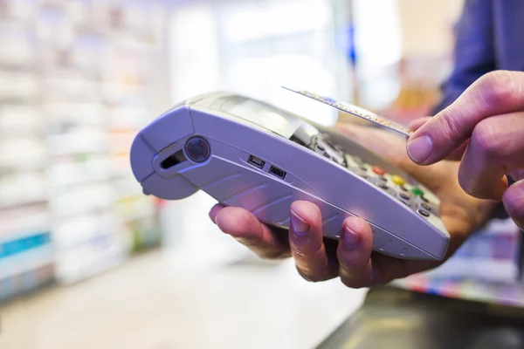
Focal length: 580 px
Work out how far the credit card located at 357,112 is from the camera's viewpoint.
Around 0.322m.
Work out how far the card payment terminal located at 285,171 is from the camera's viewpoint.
Around 0.336m.
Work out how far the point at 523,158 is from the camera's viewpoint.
Around 0.275m.
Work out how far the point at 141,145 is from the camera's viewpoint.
Around 0.356m.
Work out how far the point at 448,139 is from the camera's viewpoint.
Around 0.287m.
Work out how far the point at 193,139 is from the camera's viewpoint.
Around 0.342m.
